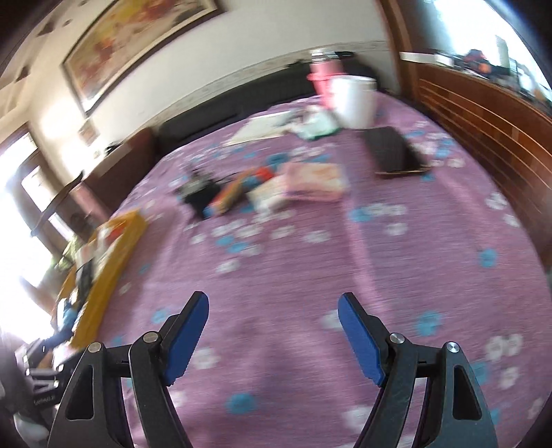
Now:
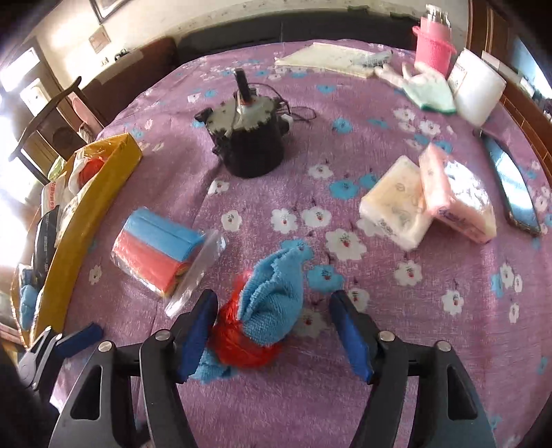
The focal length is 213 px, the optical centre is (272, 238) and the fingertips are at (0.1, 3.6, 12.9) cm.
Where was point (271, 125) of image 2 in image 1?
[209, 187]
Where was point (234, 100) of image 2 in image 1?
[193, 178]
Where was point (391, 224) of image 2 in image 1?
[267, 210]
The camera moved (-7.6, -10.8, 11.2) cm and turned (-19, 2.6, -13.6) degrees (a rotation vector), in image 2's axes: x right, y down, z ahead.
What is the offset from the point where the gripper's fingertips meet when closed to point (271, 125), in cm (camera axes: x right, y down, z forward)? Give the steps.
Same point in image 1: (209, 187)
Lens distortion: too large to triangulate
Estimated depth ≈ 14.3 cm
Right of the camera ≈ -0.1 cm
Down from the camera ≈ -8.4 cm
From the fingertips = (right, down, depth) - fingertips = (-0.1, -8.4, 14.3) - (0.1, 3.6, 12.9) = (-0.2, -12.0, 1.4) cm
Between the fingers? no
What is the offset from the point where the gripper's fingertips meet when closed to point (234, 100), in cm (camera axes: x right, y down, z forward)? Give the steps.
Same point in image 1: (193, 178)
Lens distortion: too large to triangulate
Estimated depth ≈ 15.4 cm
Right of the camera ≈ -3.3 cm
Down from the camera ≈ -12.0 cm
From the fingertips = (right, down, depth) - fingertips = (-3.3, -12.0, 15.4) - (0.1, 3.6, 12.9) = (-3.4, -15.6, 2.5) cm
Between the fingers? no
